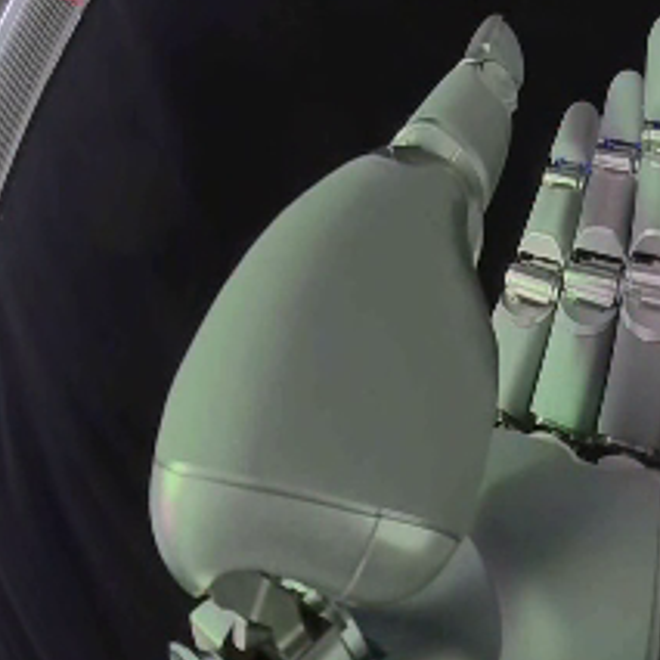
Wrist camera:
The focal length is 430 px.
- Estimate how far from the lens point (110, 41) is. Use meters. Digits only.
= 0.949
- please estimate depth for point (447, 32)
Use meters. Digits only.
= 0.571
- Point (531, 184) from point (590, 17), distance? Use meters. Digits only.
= 0.251
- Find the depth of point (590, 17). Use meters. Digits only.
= 0.470
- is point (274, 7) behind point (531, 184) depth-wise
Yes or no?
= yes
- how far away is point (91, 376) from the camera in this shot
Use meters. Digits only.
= 0.847
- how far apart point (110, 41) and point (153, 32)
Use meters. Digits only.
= 0.184
